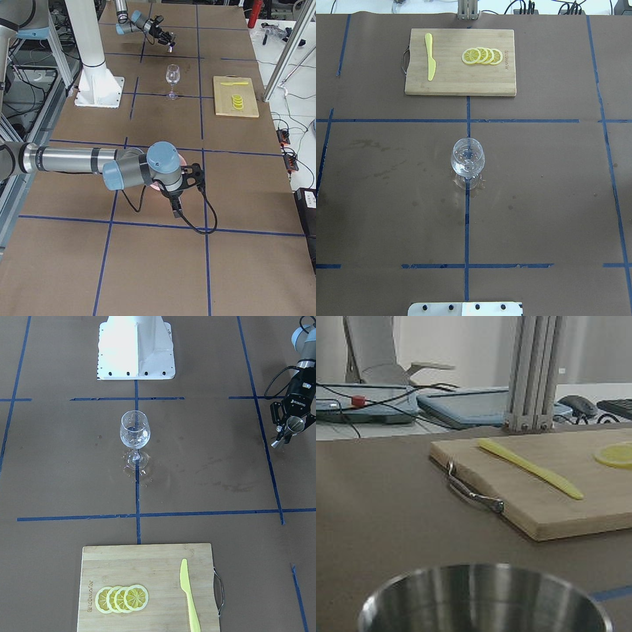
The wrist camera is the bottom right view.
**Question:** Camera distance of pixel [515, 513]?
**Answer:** 51.9 cm

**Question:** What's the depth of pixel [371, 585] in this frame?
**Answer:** 40.6 cm

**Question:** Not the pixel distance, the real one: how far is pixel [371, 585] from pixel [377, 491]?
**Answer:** 17.5 cm

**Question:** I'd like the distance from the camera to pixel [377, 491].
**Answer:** 56.7 cm

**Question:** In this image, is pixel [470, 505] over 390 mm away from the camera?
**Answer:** yes

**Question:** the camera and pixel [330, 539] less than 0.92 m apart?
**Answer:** yes

